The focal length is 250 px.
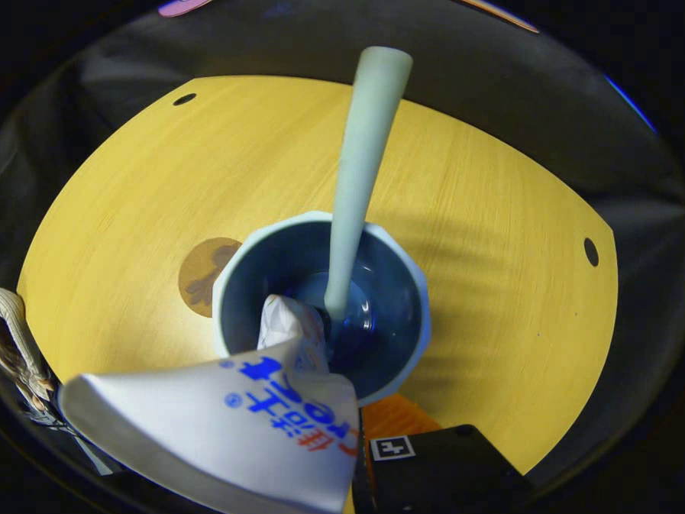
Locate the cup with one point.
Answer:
[315,298]

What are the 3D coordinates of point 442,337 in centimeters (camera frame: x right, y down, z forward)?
(8.9, 7.8, 19.2)

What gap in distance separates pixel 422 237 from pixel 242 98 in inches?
15.36

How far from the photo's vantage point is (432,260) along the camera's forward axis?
0.218m

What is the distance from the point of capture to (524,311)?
0.664 feet

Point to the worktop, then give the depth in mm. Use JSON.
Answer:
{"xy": [489, 240], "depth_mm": 230}

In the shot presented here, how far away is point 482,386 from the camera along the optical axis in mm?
175

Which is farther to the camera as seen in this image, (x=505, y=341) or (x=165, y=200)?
(x=165, y=200)

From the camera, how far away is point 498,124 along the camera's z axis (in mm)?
255

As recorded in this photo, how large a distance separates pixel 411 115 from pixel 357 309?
33.3cm

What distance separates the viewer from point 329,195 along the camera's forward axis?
235 millimetres

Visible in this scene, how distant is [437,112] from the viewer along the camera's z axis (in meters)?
0.310

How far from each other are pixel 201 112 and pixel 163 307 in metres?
0.360

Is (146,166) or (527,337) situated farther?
(146,166)

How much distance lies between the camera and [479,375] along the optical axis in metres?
0.179

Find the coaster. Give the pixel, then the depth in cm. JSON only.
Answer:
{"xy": [205, 266], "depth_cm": 20.1}

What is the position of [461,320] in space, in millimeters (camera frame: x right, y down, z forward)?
(110, 64, 198)

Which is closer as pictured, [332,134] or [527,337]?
[527,337]

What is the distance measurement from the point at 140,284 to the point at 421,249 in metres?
0.287

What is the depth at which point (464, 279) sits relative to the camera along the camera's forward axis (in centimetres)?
21.2
